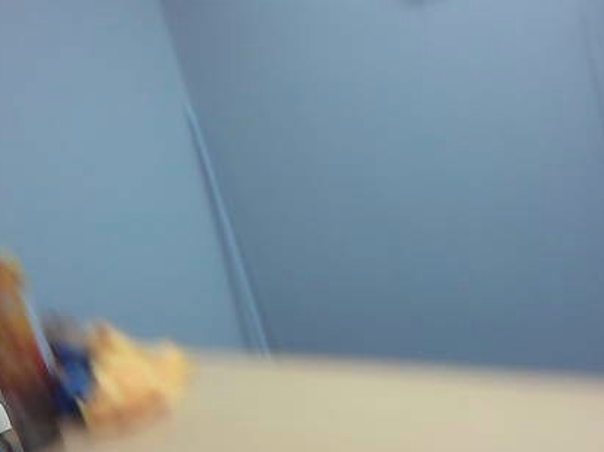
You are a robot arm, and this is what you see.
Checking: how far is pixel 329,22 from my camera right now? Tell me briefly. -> Maybe 2.13 meters.
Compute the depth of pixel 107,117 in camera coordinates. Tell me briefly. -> Estimated at 2.19 meters.
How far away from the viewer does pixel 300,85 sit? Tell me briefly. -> Close to 2.27 meters.
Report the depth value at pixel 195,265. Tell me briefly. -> 2.45 meters.
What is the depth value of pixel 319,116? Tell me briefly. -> About 2.25 meters.
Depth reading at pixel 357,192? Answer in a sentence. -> The camera is 2.25 meters from pixel 357,192.
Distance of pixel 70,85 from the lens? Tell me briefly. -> Estimated at 2.08 meters.
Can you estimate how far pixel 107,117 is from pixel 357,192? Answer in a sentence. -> I'd say 0.86 meters.
